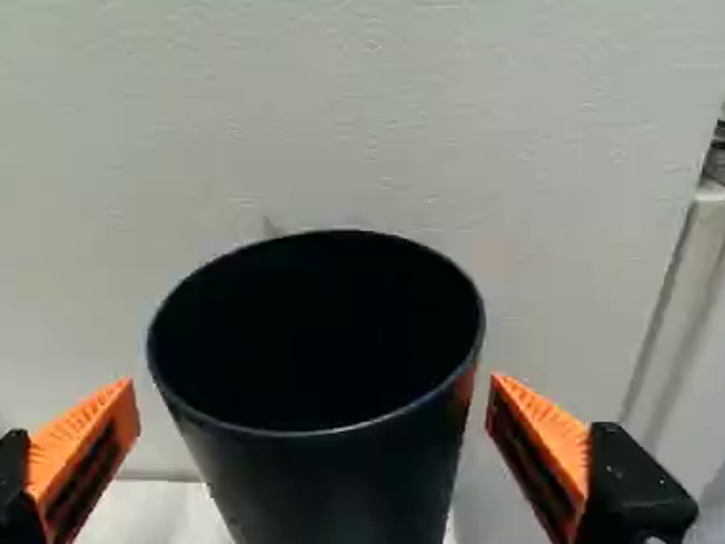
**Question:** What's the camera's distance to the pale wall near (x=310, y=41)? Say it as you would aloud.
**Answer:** fifteen centimetres

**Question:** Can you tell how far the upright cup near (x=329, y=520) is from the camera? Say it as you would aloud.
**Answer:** ten centimetres

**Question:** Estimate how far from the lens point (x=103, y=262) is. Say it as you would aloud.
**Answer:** nineteen centimetres

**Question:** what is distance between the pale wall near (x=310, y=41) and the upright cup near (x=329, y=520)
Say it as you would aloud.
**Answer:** fourteen centimetres

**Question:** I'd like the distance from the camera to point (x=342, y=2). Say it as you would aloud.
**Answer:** fifteen centimetres

